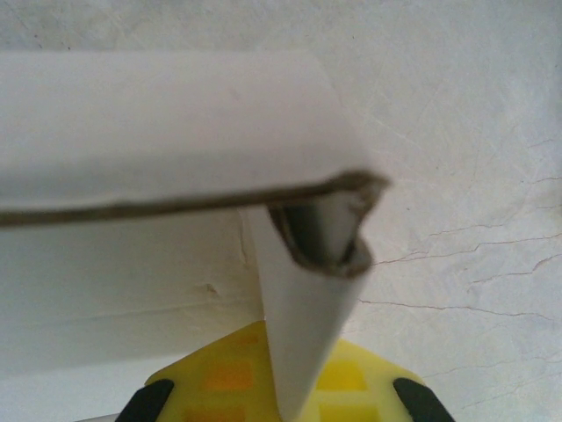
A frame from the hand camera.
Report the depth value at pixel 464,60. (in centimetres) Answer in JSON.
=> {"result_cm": 12.9}
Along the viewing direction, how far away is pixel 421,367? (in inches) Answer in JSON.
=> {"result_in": 6.1}
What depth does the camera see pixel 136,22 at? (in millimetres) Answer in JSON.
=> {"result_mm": 104}
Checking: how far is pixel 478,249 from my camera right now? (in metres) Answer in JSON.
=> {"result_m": 0.148}
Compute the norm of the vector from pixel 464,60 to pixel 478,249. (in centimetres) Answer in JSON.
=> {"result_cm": 7.7}
